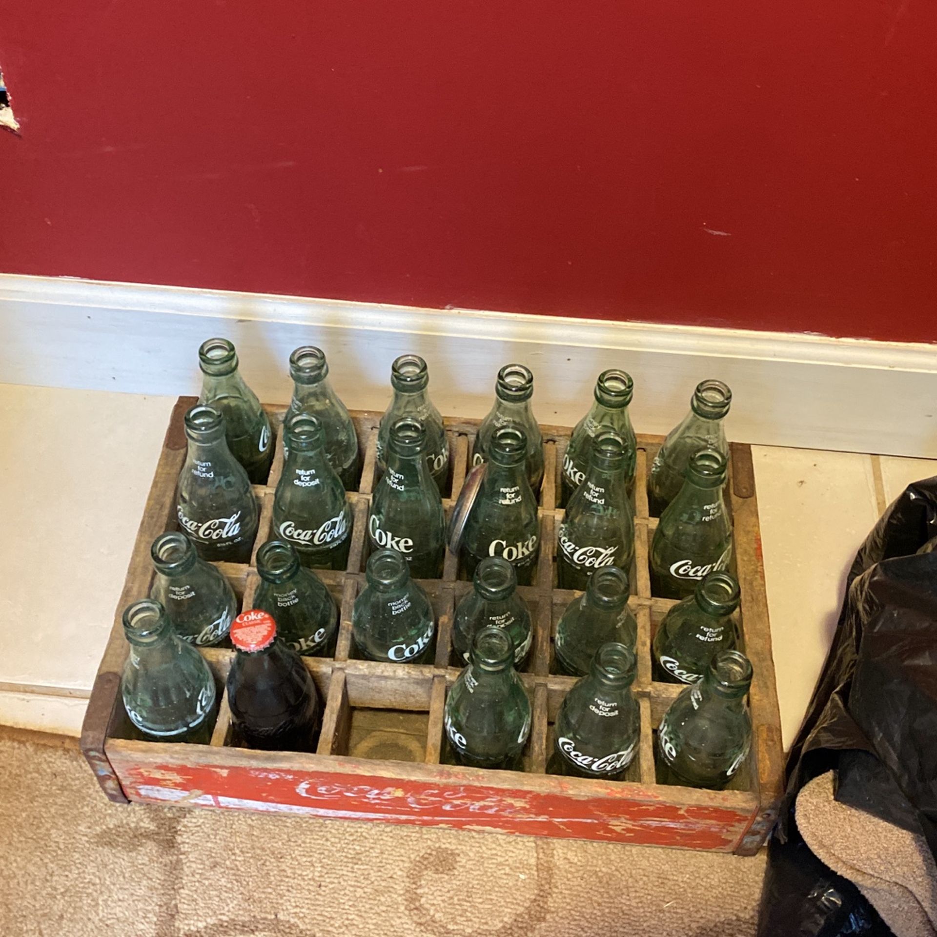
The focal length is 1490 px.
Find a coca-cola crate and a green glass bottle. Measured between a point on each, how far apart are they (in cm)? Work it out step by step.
Coca-cola crate: pixel (410, 697), depth ~ 107.5 cm
Green glass bottle: pixel (409, 504), depth ~ 107.2 cm
Difference in the image plane ~ 14.0 cm
Depth difference = 107.5 - 107.2 = 0.3 cm
Distance = sqrt(difference in the image plane**2 + depth difference**2) = sqrt(14.0**2 + 0.3**2) = 14.0 cm
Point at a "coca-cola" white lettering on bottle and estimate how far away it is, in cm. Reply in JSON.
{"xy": [597, 763], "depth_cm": 101.6}
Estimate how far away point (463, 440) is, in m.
1.173
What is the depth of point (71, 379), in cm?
134.6
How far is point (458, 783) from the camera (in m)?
0.997
